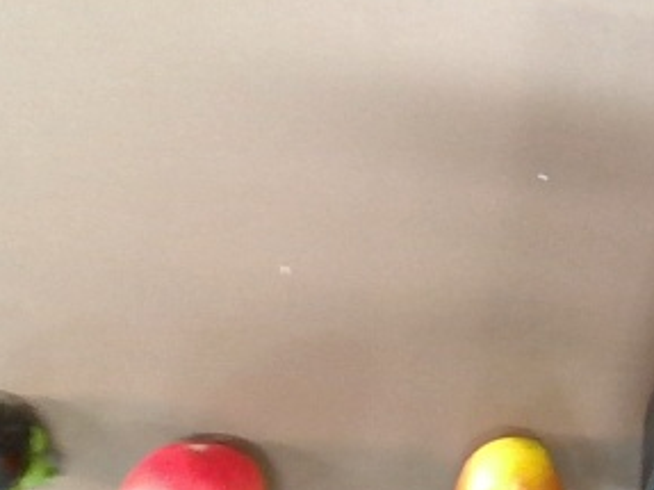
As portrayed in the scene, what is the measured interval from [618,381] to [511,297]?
7.5 centimetres

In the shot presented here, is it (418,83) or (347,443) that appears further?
(347,443)

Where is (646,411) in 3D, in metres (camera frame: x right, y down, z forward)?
(0.173, 0.090, 0.454)

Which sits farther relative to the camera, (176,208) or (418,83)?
(176,208)

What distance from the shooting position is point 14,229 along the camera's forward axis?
0.520m

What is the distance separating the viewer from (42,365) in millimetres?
544

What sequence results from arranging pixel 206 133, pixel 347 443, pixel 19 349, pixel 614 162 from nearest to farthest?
pixel 614 162
pixel 206 133
pixel 347 443
pixel 19 349

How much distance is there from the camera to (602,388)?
0.459 m

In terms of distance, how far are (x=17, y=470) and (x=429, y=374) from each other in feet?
0.798

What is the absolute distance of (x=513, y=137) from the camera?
0.434m

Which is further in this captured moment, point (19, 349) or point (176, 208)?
point (19, 349)

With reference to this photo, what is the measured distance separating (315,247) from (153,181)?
0.091m

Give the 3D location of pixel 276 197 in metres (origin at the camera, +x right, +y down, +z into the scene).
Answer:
(-0.024, -0.024, 0.474)

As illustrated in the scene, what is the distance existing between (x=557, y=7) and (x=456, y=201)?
0.104m

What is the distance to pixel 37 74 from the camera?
488mm

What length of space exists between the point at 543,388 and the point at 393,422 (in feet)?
0.290

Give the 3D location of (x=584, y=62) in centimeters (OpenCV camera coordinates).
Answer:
(12.2, -8.6, 41.5)

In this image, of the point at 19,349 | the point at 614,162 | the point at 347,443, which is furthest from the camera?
the point at 19,349

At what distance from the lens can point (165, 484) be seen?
48.2 centimetres

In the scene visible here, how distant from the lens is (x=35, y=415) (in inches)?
21.76

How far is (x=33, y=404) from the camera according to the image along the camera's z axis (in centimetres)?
55.3

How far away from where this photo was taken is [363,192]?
0.461 meters

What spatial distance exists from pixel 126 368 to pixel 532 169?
0.259 metres
